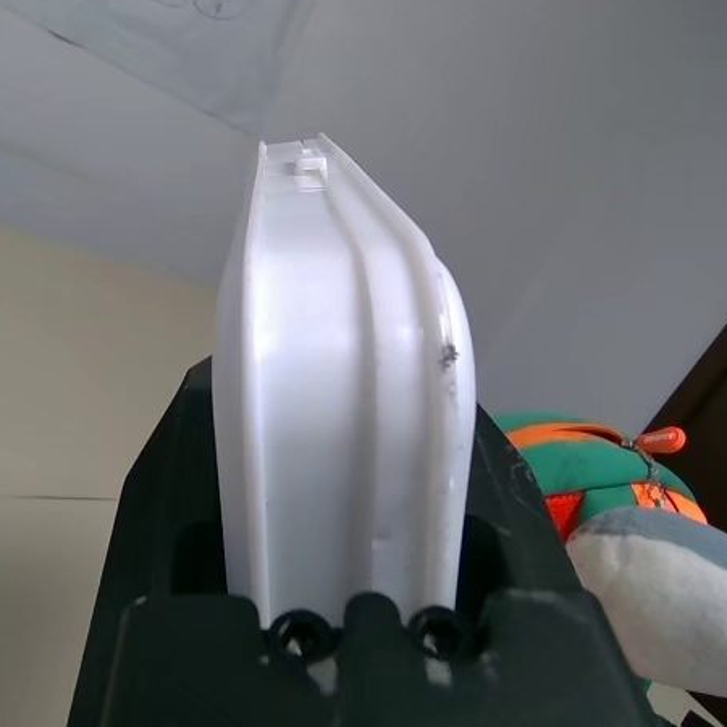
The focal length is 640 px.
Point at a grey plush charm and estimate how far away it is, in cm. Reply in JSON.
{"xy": [693, 601], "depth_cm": 24.6}
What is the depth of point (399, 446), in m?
0.07
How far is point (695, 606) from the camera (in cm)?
24.6
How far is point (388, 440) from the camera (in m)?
0.07
